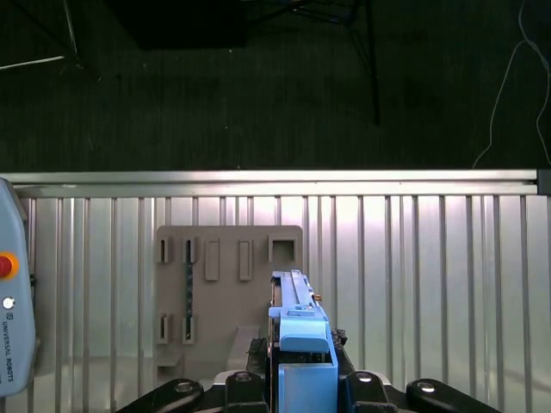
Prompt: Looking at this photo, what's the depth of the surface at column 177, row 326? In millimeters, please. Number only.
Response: 477

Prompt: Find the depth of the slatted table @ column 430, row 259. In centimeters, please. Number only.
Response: 49.0

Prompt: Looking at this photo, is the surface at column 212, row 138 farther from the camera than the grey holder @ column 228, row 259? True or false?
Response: true

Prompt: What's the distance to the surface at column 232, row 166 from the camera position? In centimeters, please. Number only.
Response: 130.5

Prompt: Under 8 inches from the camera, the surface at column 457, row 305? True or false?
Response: false

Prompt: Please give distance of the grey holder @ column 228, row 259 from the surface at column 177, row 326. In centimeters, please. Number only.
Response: 11.8

